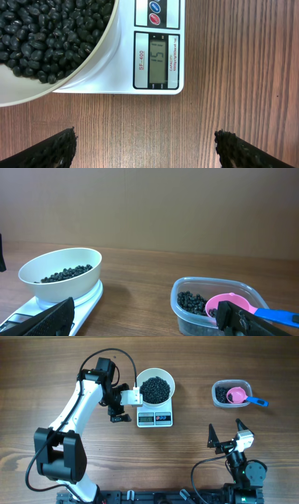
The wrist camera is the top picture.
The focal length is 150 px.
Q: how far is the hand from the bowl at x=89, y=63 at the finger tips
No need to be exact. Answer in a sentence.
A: The gap is 6 cm.
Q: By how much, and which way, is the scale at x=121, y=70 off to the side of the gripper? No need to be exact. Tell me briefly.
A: For the scale at x=121, y=70: 3 cm to the left.
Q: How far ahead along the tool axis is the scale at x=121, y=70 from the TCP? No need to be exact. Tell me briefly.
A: The scale at x=121, y=70: 9 cm.
